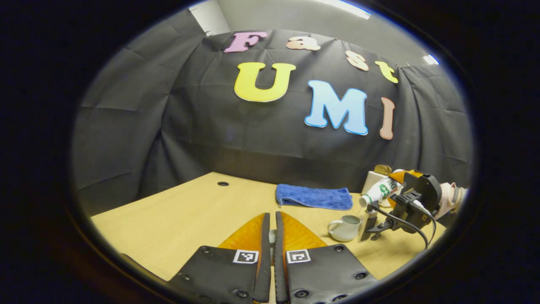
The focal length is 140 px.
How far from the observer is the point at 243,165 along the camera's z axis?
74.3 centimetres

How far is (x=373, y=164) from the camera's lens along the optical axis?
659 millimetres

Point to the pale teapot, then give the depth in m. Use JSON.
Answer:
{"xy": [345, 227], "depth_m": 0.258}

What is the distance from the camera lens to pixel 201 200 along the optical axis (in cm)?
41.1

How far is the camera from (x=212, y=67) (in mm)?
648

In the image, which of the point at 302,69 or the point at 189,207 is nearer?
the point at 189,207

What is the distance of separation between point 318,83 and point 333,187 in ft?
2.353

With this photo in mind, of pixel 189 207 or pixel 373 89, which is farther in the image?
pixel 373 89

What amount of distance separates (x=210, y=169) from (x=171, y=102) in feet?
1.880

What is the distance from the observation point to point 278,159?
71.6 centimetres

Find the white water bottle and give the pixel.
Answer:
[377, 193]

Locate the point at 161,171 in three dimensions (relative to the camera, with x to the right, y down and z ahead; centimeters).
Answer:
(-73.4, 13.6, 67.9)

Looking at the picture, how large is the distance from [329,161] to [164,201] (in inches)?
31.19

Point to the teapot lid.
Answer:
(272,238)

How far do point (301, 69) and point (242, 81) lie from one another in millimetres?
388

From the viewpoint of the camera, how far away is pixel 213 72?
2.134 feet

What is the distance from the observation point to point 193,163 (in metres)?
0.743

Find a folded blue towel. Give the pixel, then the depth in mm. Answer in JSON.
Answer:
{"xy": [314, 196], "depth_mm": 547}

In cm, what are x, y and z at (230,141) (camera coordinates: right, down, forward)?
(-22.1, -7.7, 71.2)

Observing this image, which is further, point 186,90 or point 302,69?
point 302,69

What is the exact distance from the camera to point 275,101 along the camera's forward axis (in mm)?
696
